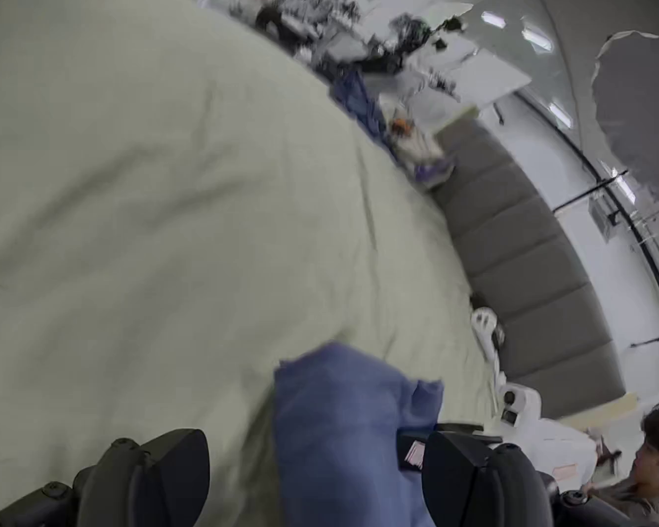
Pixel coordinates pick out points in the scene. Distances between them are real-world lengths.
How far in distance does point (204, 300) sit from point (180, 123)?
0.17m

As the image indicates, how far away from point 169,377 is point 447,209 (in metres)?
0.97

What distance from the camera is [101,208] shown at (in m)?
0.13

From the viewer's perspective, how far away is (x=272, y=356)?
0.572ft

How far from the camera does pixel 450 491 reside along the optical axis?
2.61 inches

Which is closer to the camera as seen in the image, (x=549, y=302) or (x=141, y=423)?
(x=141, y=423)

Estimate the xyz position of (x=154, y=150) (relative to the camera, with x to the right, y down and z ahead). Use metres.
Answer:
(-0.131, -0.092, 0.179)

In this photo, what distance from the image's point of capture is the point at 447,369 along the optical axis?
40.1cm

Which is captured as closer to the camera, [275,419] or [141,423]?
[141,423]

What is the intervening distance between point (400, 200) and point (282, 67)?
0.41 metres

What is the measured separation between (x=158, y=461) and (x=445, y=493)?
3.72 inches

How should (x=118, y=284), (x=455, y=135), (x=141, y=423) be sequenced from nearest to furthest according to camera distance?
(x=141, y=423) → (x=118, y=284) → (x=455, y=135)

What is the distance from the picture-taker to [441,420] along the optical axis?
318 mm

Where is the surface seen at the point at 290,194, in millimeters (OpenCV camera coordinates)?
(-40, -73, 289)

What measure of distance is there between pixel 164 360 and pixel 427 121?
3.16 meters

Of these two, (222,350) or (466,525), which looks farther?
(222,350)

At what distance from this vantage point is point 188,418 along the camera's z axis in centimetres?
11.2

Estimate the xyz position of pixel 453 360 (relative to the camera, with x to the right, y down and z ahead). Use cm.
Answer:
(22.0, 16.3, 44.0)

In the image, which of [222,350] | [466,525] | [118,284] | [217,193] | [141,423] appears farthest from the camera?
[217,193]

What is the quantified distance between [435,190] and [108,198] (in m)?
1.01

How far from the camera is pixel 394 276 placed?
392 mm

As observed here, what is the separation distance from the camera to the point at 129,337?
11.2 cm

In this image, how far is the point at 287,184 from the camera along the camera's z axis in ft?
0.97
